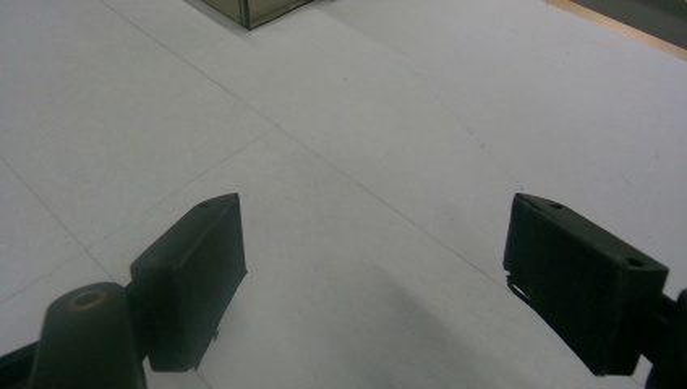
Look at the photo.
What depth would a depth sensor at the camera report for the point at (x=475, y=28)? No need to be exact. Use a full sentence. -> Seen from the camera, the point at (x=475, y=28) lies at a depth of 270mm.
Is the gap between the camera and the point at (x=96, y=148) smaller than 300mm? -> Yes
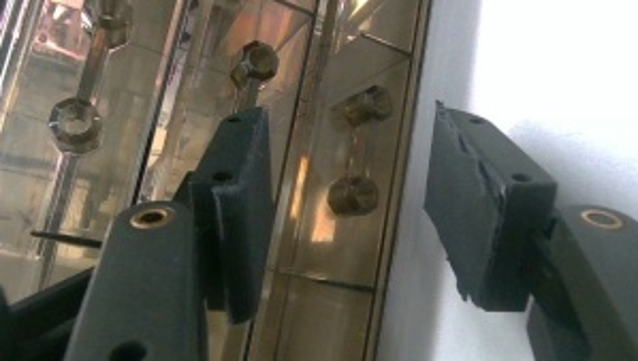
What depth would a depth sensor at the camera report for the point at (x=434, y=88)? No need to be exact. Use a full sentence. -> Seen from the camera, the point at (x=434, y=88) lies at a depth of 136mm.
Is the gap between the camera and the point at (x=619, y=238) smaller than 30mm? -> No
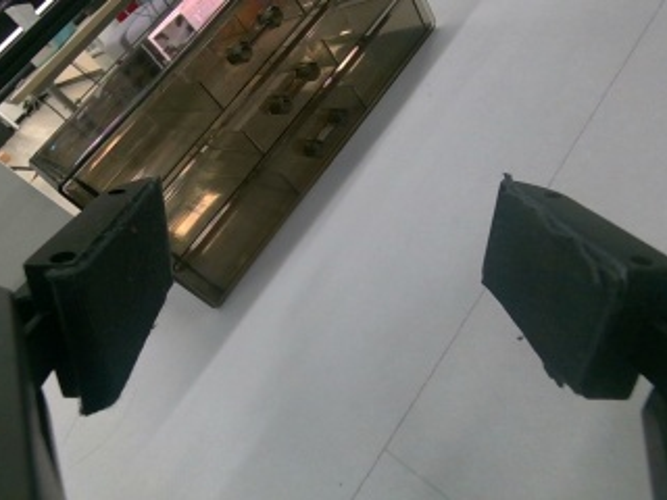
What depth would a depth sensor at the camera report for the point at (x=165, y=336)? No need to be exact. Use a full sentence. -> Seen from the camera, the point at (x=165, y=336) lies at a depth of 260mm.
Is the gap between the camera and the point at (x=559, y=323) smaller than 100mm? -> Yes
